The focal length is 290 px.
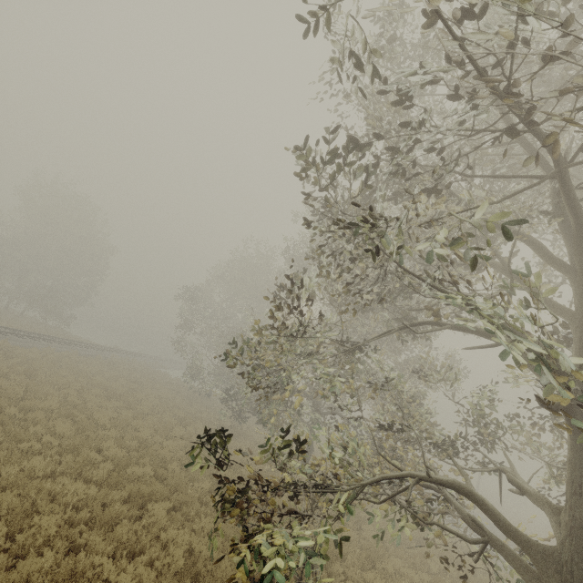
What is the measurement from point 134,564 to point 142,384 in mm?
19972

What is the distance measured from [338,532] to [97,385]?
1888 centimetres

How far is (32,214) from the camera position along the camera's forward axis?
31.7m

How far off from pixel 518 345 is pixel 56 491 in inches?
399

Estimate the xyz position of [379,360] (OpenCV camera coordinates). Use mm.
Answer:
(2464, 1928, 8172)

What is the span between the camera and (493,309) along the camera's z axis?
11.3 ft

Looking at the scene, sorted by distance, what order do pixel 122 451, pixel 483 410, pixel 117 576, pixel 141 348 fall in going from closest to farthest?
pixel 117 576 < pixel 483 410 < pixel 122 451 < pixel 141 348

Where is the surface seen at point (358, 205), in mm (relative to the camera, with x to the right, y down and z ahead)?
(704, -905, 3064)

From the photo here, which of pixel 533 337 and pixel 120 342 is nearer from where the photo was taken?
pixel 533 337

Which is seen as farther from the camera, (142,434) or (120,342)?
(120,342)

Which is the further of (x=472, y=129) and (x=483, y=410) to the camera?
(x=483, y=410)

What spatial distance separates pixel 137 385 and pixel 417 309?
835 inches

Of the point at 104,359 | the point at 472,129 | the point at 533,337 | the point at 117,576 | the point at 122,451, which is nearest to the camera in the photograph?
the point at 533,337

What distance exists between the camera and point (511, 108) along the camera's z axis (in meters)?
3.56

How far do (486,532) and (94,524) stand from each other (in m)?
8.43

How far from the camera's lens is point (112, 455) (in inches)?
378

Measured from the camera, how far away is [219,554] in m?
6.70

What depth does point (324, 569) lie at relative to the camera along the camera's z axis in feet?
28.2

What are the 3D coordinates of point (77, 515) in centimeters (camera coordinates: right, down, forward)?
(-474, 497, 647)

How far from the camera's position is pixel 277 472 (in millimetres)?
15258

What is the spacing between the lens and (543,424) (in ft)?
28.1
